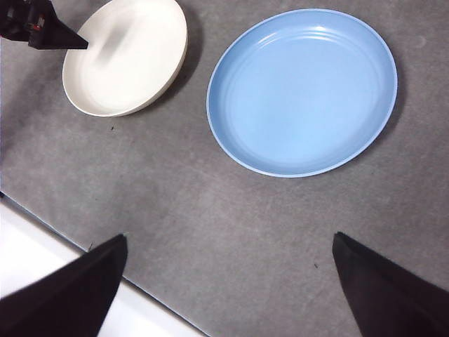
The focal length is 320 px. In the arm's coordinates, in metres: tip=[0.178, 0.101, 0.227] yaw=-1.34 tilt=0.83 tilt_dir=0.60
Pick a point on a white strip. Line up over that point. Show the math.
White strip: at (31, 255)
Going straight down, the gripper lands at: (307, 275)
Offset right in the image: about -0.345 m
Offset up in the image: about 0.027 m
Image right, in the arm's axes = (cos(yaw), sin(yaw)) = (cos(-1.34), sin(-1.34)) = (0.229, -0.973)
Image up, in the arm's axes = (-sin(yaw), cos(yaw)) = (0.973, 0.229)
Move = offset right * image right + offset up * image up = -0.345 * (0.229, -0.973) + 0.027 * (0.973, 0.229) = (-0.053, 0.342) m
Target = tip + move = (0.178, 0.101) + (-0.053, 0.342) = (0.125, 0.443) m
Length of the move = sqrt((-0.053)^2 + 0.342^2) = 0.346 m
Lined up already (within 0.02 m)? 0.346 >= 0.02, so no
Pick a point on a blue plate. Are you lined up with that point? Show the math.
Blue plate: at (302, 90)
Going straight down, the gripper lands at: (307, 275)
Offset right in the image: about 0.013 m
Offset up in the image: about 0.198 m
Image right, in the arm's axes = (cos(yaw), sin(yaw)) = (cos(-1.34), sin(-1.34)) = (0.229, -0.973)
Image up, in the arm's axes = (-sin(yaw), cos(yaw)) = (0.973, 0.229)
Move = offset right * image right + offset up * image up = 0.013 * (0.229, -0.973) + 0.198 * (0.973, 0.229) = (0.196, 0.033) m
Target = tip + move = (0.178, 0.101) + (0.196, 0.033) = (0.374, 0.134) m
Length of the move = sqrt(0.196^2 + 0.033^2) = 0.199 m
Lined up (within 0.02 m)? 0.199 >= 0.02, so no
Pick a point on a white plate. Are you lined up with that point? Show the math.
White plate: at (126, 56)
Going straight down, the gripper lands at: (307, 275)
Offset right in the image: about -0.231 m
Offset up in the image: about 0.304 m
Image right, in the arm's axes = (cos(yaw), sin(yaw)) = (cos(-1.34), sin(-1.34)) = (0.229, -0.973)
Image up, in the arm's axes = (-sin(yaw), cos(yaw)) = (0.973, 0.229)
Move = offset right * image right + offset up * image up = -0.231 * (0.229, -0.973) + 0.304 * (0.973, 0.229) = (0.243, 0.294) m
Target = tip + move = (0.178, 0.101) + (0.243, 0.294) = (0.421, 0.395) m
Length of the move = sqrt(0.243^2 + 0.294^2) = 0.381 m
Lined up (within 0.02 m)? 0.381 >= 0.02, so no
